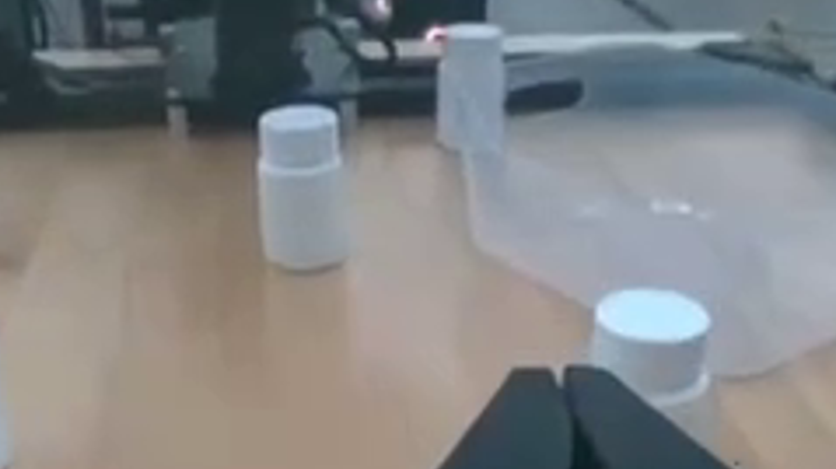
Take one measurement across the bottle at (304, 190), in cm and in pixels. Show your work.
Actual span: about 7.5 cm
Endpoints: (304, 106), (304, 271)
Span in pixels = 271 - 106 = 165 px
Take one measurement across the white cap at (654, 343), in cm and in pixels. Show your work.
Actual span: about 3.3 cm
Endpoints: (592, 338), (704, 347)
Span in pixels = sqrt((704 - 592)^2 + (347 - 338)^2) = 112 px
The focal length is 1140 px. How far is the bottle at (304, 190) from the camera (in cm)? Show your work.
Depth = focal length * actual span / span in pixels = 1140 * 7.5 / 165 = 51.8 cm
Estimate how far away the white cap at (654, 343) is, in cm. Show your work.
Depth = focal length * actual span / span in pixels = 1140 * 3.3 / 112 = 33.6 cm
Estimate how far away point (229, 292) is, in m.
0.507
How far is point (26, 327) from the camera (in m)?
0.478
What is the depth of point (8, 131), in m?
0.693
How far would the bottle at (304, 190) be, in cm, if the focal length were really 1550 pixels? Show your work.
Depth = focal length * actual span / span in pixels = 1550 * 7.5 / 165 = 70.5 cm
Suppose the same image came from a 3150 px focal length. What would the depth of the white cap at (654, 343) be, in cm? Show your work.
Depth = focal length * actual span / span in pixels = 3150 * 3.3 / 112 = 92.8 cm
